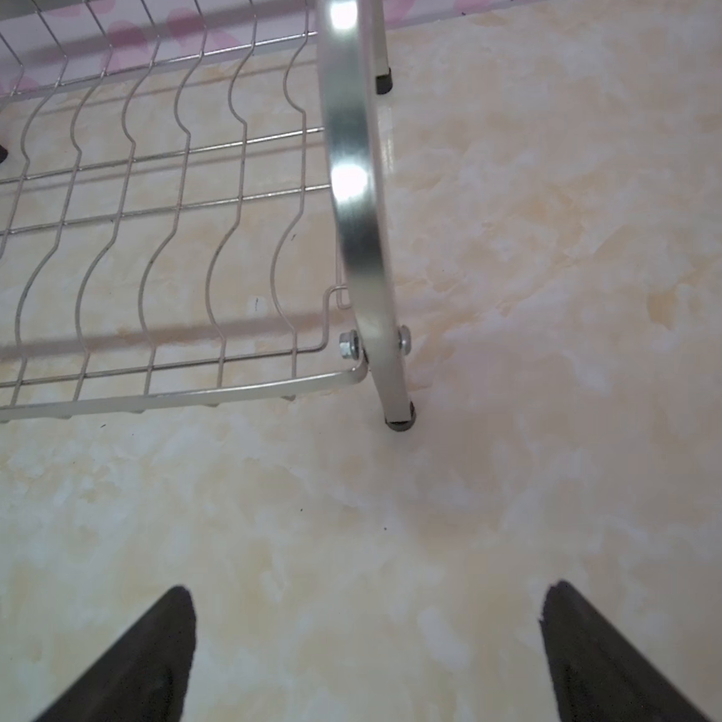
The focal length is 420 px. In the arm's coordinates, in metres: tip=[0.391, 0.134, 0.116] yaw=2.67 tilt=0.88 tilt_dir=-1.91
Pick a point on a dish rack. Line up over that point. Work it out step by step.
Dish rack: pixel (119, 214)
Going straight down, the gripper lands at: (398, 584)
Error right in the image ~ -0.185 m
Error up in the image ~ 0.220 m
Image right, in the arm's axes = (cos(yaw), sin(yaw)) = (cos(2.67), sin(2.67)) = (-0.891, 0.454)
Image up, in the arm's axes = (-sin(yaw), cos(yaw)) = (-0.454, -0.891)
Move = error right * image right + error up * image up = -0.185 * (-0.891, 0.454) + 0.220 * (-0.454, -0.891) = (0.065, -0.280) m
Goal = tip + move = (0.391, 0.134) + (0.065, -0.280) = (0.456, -0.146) m
Distance to move = sqrt(0.065**2 + (-0.280)**2) = 0.287 m
Lined up before moving (within 0.02 m)? 0.287 >= 0.02, so no
